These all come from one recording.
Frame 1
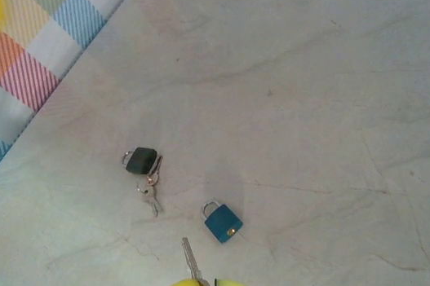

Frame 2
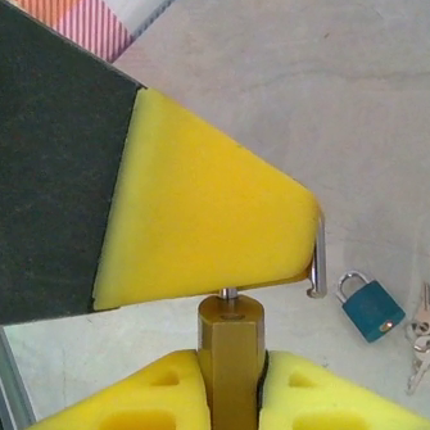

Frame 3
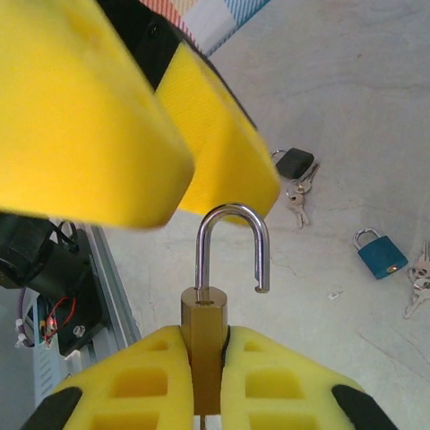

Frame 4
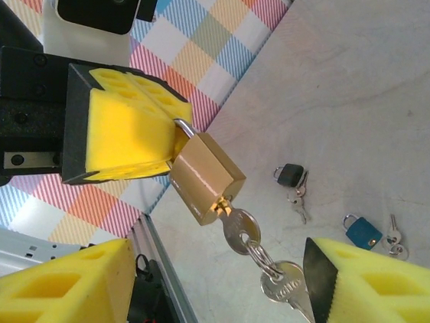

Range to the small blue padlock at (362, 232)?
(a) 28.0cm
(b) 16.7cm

(a)

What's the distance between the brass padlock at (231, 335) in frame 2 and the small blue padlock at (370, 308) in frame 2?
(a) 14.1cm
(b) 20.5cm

(b)

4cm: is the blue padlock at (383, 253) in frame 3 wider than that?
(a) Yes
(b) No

(b)

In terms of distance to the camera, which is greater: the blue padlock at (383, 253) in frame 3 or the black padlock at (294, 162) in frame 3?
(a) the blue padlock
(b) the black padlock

(b)

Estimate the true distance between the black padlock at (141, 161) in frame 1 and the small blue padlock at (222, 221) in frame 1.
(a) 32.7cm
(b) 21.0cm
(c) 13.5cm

(c)

